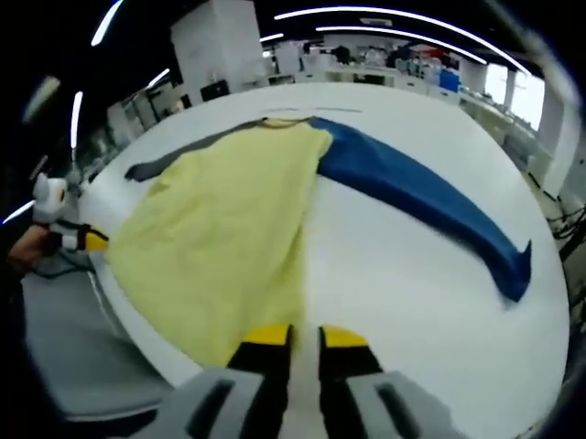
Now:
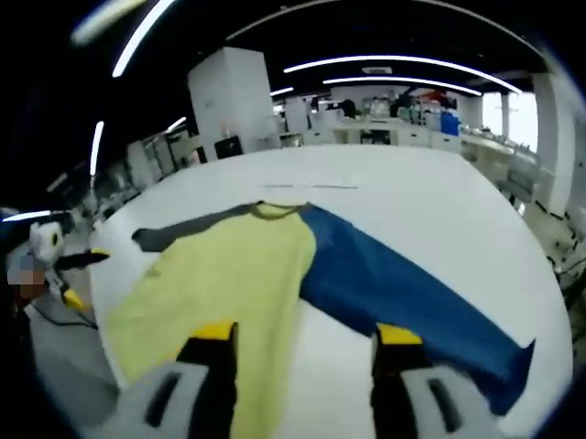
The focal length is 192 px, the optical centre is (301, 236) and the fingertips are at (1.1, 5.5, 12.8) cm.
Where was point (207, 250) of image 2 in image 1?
[216, 157]
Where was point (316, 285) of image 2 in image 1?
[333, 166]
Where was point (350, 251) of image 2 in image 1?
[362, 146]
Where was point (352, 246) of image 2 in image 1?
[363, 143]
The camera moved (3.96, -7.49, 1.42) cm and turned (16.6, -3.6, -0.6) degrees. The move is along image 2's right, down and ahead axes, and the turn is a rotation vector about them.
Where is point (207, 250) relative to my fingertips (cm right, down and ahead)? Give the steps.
Match in image 1: (216, 157)
Lens distortion: too large to triangulate
Depth ≈ 31.5 cm
Right of the camera ≈ -16.9 cm
Down from the camera ≈ 2.5 cm
From the fingertips = (right, down, depth) − fingertips = (-16.9, 2.5, 31.5) − (1.1, 5.5, 12.8) = (-18.0, -3.0, 18.7) cm
If I closed now, would that point be between the fingertips? no
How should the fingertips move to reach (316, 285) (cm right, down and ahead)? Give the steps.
Match in image 1: (333, 166)
Lens distortion: too large to triangulate
Depth ≈ 21.7 cm
Right of the camera ≈ 1.7 cm
Down from the camera ≈ 5.7 cm
From the fingertips = (right, down, depth) − fingertips = (1.7, 5.7, 21.7) − (1.1, 5.5, 12.8) = (0.6, 0.2, 8.9) cm
If I closed now, would that point be between the fingertips? no
